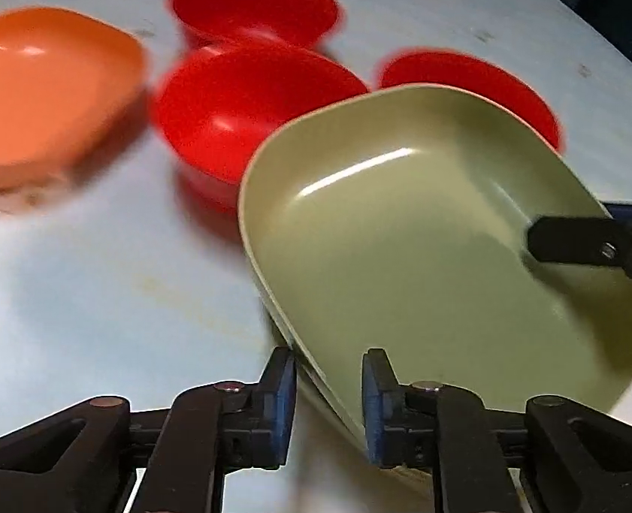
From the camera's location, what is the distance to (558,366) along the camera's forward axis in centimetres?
19.2

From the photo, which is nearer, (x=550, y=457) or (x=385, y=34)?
(x=550, y=457)

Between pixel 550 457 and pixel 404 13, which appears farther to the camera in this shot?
pixel 404 13

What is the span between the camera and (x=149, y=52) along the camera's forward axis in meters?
0.38

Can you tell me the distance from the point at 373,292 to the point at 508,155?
8.7cm

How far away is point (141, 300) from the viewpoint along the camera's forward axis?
25.3 centimetres

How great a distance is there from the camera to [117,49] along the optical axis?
330 mm

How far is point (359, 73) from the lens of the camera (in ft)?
1.33

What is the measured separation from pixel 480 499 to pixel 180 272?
22.1 centimetres

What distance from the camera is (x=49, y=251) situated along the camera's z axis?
258mm

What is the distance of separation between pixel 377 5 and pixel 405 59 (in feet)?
0.61

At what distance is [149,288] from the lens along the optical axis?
25.9 centimetres

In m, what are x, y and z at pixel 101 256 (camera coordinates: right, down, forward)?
(-0.105, 0.001, 0.263)

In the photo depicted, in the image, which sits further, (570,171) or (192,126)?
(192,126)

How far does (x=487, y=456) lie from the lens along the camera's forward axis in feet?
0.25

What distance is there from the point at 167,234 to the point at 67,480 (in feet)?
0.72

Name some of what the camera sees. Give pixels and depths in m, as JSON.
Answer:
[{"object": "orange square plate", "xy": [21, 96], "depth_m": 0.313}, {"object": "shallow olive-green square plastic plate", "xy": [412, 231], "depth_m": 0.214}]

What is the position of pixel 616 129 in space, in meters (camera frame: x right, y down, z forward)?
(0.267, -0.110, 0.439)
